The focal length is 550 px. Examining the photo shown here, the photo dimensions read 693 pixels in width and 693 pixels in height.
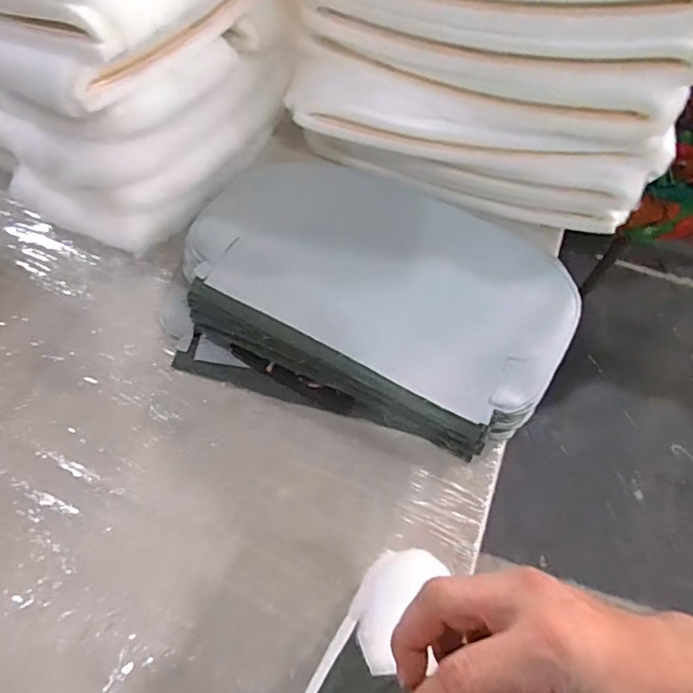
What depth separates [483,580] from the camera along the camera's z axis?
0.283m

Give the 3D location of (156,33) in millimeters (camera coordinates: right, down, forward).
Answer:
(-190, -313, 547)

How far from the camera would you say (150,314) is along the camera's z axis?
712 mm

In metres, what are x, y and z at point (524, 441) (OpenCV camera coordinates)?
(0.469, 0.250, 1.442)

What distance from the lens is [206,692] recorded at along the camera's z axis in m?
0.528

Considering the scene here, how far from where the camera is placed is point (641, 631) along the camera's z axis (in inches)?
11.04

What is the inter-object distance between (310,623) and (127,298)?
46.1cm

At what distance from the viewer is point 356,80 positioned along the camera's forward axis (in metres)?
0.673

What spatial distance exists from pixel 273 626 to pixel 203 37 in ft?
2.144

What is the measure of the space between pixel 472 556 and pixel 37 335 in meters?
0.609

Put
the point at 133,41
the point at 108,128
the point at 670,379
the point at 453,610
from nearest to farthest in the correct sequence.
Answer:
1. the point at 453,610
2. the point at 133,41
3. the point at 108,128
4. the point at 670,379

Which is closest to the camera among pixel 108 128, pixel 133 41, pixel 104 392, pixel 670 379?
pixel 133 41

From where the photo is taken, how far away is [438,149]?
0.699 m

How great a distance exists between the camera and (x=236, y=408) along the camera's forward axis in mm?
659

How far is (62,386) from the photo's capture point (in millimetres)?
686

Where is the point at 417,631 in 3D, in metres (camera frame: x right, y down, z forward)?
(0.037, 0.147, 0.281)

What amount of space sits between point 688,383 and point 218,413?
1.448 meters

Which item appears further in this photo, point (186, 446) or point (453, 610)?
point (186, 446)

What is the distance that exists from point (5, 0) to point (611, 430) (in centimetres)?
148.0

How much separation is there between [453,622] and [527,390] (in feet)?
1.267

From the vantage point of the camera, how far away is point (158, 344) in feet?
2.288

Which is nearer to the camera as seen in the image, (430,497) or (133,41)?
(133,41)

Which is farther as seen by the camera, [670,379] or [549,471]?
[670,379]
